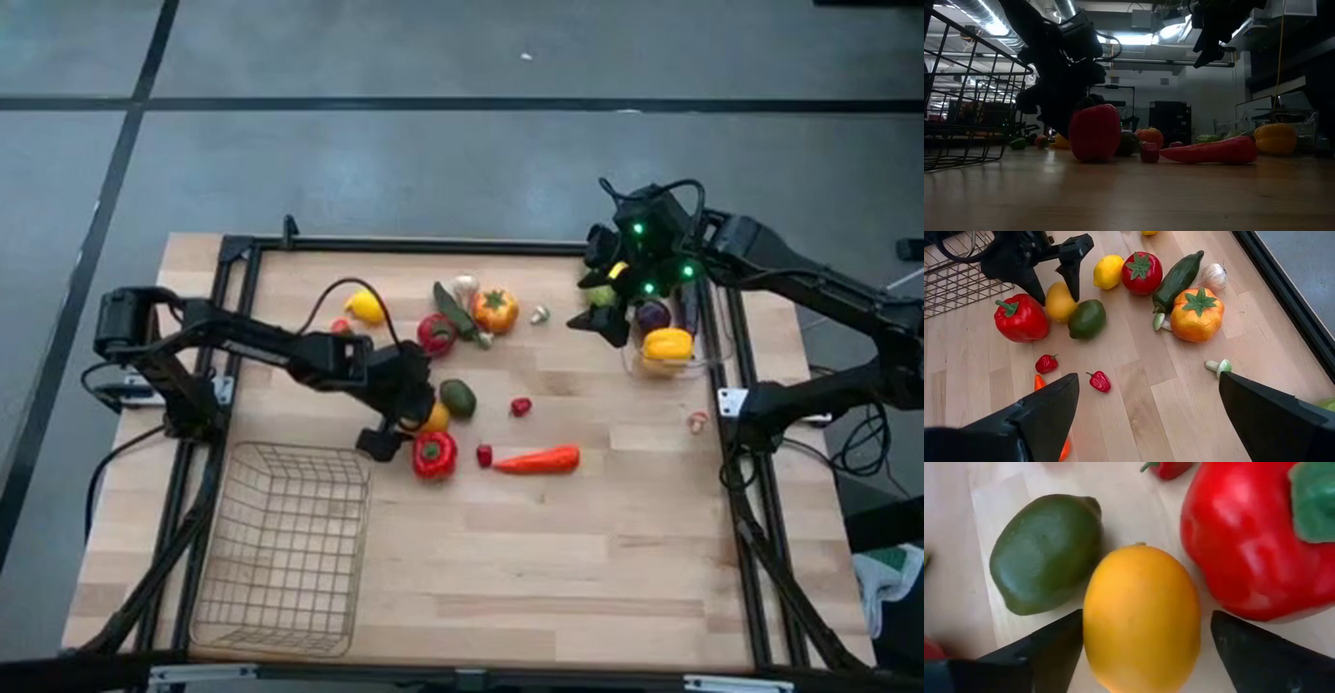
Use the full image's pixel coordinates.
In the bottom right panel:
[INFO] the big red pepper seen at 1245,533 left or right of hand: Right
[INFO] the yellow lemon seen at 1142,616 left/right from fingers: Left 6 mm
[INFO] wrist frame vert delta from the tool axis to the big red pepper seen at 1245,533: Up 47 mm
